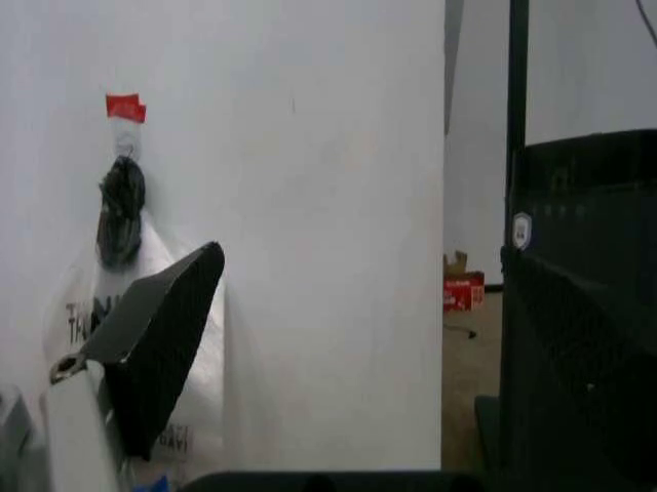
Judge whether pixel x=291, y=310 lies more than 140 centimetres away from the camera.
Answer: No.
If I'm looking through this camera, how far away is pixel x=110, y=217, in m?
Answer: I'd estimate 0.490 metres.
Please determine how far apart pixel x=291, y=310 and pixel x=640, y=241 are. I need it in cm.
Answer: Straight line: 47.9 centimetres.
